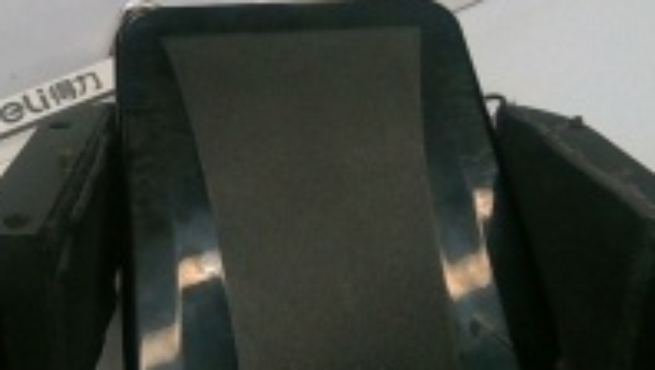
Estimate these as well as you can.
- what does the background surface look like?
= it's a plain, pale whitish-grey surface.
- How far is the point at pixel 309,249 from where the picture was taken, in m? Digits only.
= 0.082
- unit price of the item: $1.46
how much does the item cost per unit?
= $1.46 per unit
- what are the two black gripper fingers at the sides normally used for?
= they're used for grabbing and holding things.
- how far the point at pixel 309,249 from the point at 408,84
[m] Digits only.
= 0.028
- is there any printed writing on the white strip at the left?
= yes, there's dark lettering printed on it.
